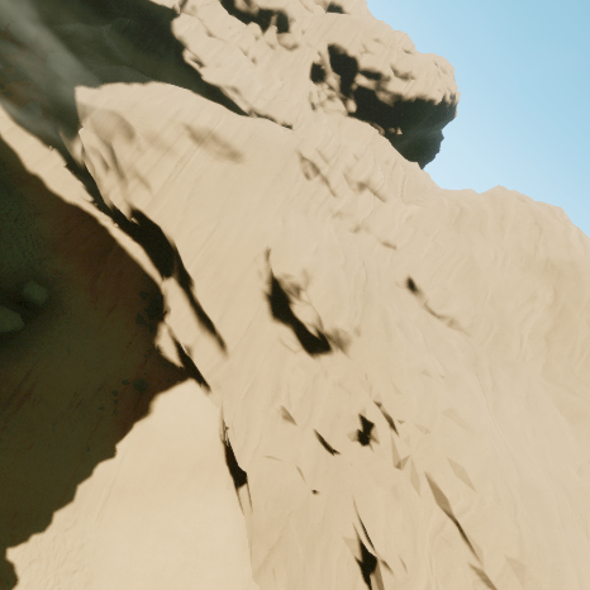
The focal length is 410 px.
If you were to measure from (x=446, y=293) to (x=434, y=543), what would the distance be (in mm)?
13915

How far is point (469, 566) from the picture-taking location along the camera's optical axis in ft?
57.3

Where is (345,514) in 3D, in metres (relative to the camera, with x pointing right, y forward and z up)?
(2.15, 19.04, -9.82)

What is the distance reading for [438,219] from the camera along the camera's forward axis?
95.2ft

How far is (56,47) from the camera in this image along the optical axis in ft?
99.1

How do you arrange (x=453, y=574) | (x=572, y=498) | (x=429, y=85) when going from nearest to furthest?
(x=453, y=574)
(x=572, y=498)
(x=429, y=85)

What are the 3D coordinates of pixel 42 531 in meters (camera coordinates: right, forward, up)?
(-10.02, 15.68, -9.29)

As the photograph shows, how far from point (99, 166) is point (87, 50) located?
14369 millimetres

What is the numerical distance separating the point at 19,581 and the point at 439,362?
20691 mm

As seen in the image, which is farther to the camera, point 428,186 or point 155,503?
point 428,186

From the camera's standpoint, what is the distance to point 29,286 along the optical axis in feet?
62.3

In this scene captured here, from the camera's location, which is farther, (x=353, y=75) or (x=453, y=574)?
(x=353, y=75)

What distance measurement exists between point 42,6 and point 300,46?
2069 cm

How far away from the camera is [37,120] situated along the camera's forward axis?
2660 centimetres

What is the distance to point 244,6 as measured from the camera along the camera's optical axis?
3408cm

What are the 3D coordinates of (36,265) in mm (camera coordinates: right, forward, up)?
(-14200, 20946, 1652)

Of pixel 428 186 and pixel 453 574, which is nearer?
pixel 453 574

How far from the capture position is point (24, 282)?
1964 cm

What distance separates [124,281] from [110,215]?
5.89m

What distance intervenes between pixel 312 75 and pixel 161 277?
2496 centimetres

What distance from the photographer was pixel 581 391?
957 inches

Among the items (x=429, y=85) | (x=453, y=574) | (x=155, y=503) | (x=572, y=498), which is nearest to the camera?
(x=453, y=574)

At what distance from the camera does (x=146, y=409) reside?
21.3 metres
